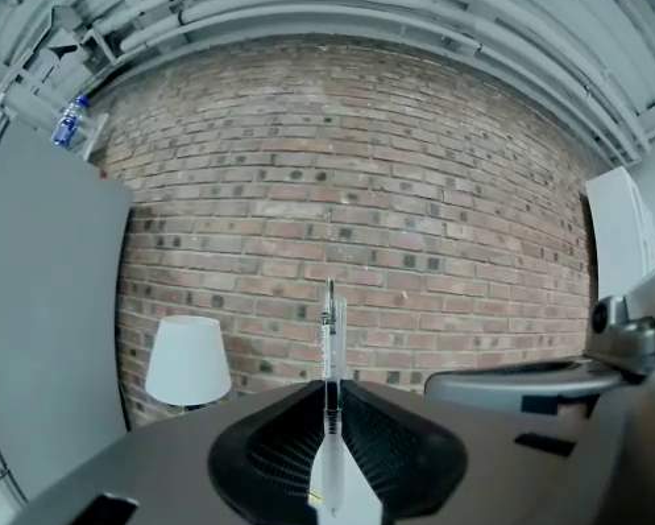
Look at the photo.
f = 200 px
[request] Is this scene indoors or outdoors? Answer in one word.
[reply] Indoors
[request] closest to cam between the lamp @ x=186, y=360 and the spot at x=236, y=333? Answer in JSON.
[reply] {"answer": "lamp @ x=186, y=360"}
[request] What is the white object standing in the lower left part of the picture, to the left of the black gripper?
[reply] It looks like a lamp with a white shade.
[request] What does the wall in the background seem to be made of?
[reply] The wall seems to be made of reddish-brown bricks with pale mortar between them.
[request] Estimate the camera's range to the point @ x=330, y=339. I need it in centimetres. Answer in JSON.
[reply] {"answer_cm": 11.1}
